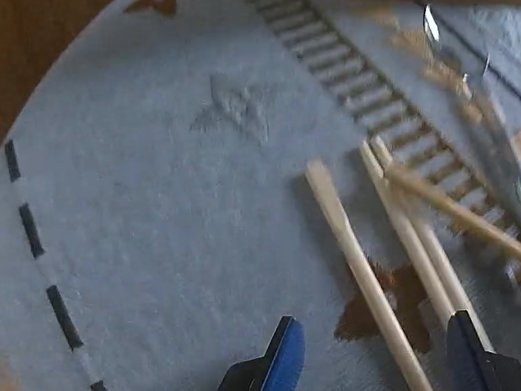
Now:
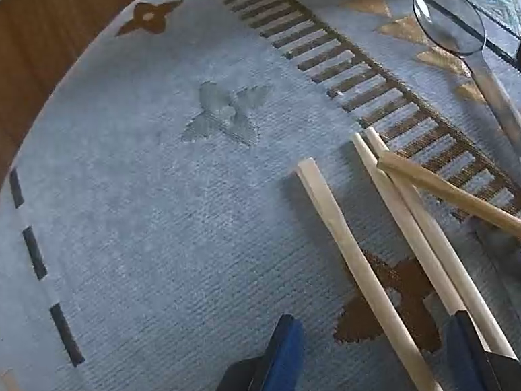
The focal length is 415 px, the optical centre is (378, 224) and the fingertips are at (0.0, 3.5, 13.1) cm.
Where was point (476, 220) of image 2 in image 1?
[468, 234]
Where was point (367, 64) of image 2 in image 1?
[374, 74]
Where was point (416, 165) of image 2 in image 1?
[417, 177]
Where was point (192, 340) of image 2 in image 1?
[197, 333]
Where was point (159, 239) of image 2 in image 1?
[165, 228]
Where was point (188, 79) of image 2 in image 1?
[199, 67]
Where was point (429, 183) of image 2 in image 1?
[428, 195]
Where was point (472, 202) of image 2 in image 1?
[466, 217]
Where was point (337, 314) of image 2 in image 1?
[337, 314]
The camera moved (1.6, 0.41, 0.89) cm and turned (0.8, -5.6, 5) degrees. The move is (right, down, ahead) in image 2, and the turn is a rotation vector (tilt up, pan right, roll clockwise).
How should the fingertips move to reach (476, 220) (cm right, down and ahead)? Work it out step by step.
Same point in image 1: (468, 234)
Lens distortion: small
With the camera's turn undone = (468, 234) rotated by (-0.8, 5.6, -5) degrees = (512, 230)
Disparity in x = 512 − 476 = 36 px
Pixels from centre = 512 − 378 = 134 px
Depth = (focal length × move right − pixels from centre × move ahead) / disparity = (415 × 1.6 − 134 × 0.89) / 36 = (664 − 119.26) / 36 = 544.74 / 36 = 15.1 cm
Right of the camera = (x − centre x) × depth / focal length = (476 − 378) × 15.1 / 415 = 3.6 cm
Down from the camera = (y − centre y) × depth / focal length = (220 − 224) × 15.1 / 415 = -0.1 cm
From the fingertips = (right, down, depth) − fingertips = (3.6, -0.1, 15.1) − (0.0, 3.5, 13.1) = (3.6, -3.6, 2.0) cm
Between the fingers? no
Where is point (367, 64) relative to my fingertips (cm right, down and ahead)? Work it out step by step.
Same point in image 1: (374, 74)
Lens distortion: small
With the camera's turn undone = (374, 74) rotated by (-0.8, 5.6, -5) degrees = (402, 79)
Disparity in x = 402 − 367 = 35 px
Pixels from centre = 402 − 378 = 24 px
Depth = (focal length × move right − pixels from centre × move ahead) / disparity = (415 × 1.6 − 24 × 0.89) / 35 = (664 − 21.36) / 35 = 642.64 / 35 = 18.4 cm
Right of the camera ≈ -0.5 cm
Down from the camera ≈ -7.5 cm
From the fingertips = (right, down, depth) − fingertips = (-0.5, -7.5, 18.4) − (0.0, 3.5, 13.1) = (-0.5, -11.0, 5.3) cm
Between the fingers? no
